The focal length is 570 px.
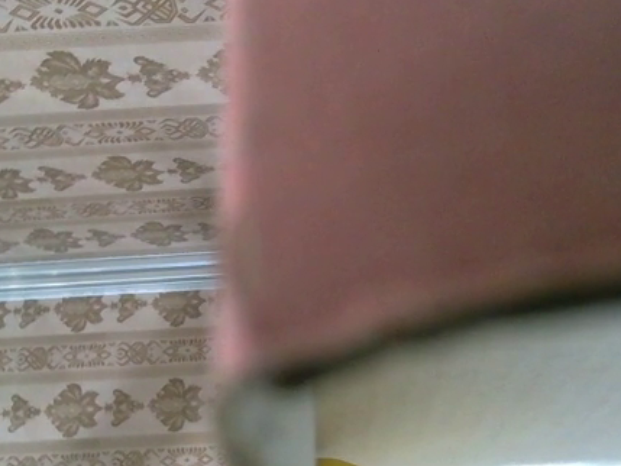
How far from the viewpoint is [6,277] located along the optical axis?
76.7 cm

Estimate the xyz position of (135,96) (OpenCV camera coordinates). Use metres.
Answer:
(-0.148, -0.115, 0.485)

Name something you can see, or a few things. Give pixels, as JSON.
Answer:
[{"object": "pink wall", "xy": [487, 119]}]

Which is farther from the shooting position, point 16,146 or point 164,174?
point 164,174

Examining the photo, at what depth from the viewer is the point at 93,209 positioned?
651 mm

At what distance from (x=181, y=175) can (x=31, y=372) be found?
368mm

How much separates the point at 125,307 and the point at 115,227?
13.6 cm

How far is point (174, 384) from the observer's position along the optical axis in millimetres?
730

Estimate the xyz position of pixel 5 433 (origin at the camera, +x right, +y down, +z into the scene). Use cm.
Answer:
(-39.5, 25.9, 70.1)

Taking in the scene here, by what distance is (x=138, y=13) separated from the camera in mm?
407

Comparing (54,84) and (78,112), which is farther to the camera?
(78,112)

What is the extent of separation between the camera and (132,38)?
0.427m

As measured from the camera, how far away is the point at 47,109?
491 mm

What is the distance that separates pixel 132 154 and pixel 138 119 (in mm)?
56

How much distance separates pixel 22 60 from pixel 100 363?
0.435 m

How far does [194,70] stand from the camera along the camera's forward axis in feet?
1.512

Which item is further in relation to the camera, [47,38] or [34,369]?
[34,369]

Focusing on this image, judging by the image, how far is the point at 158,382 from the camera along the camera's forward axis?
2.396 feet
